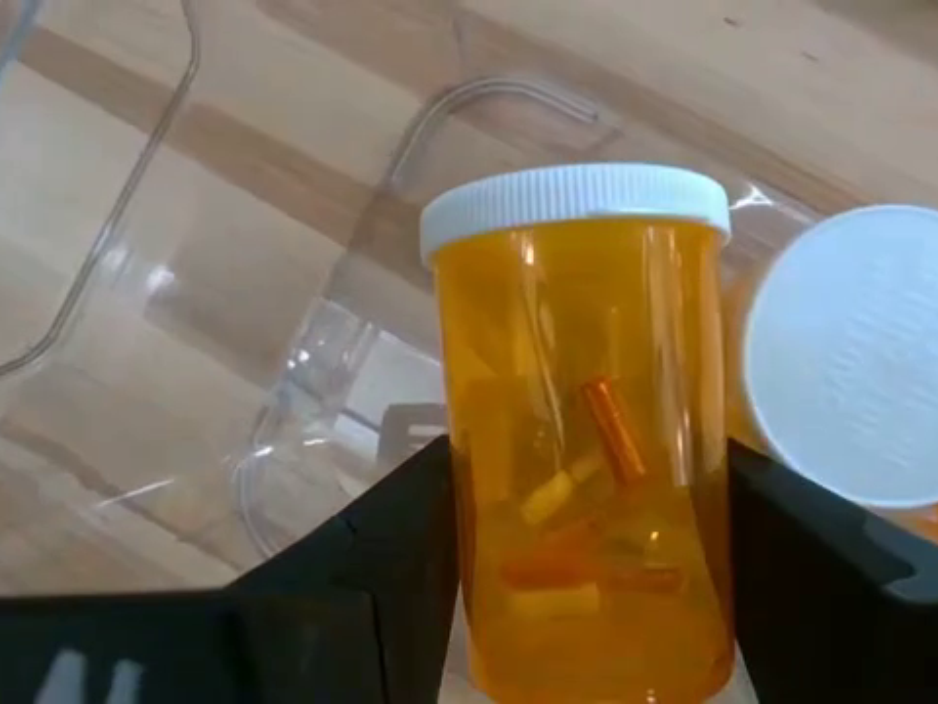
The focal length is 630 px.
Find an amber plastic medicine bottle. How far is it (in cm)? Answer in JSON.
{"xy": [581, 491], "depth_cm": 7.8}
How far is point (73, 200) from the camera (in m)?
0.171
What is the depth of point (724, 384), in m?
0.087
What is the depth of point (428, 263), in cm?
9.1
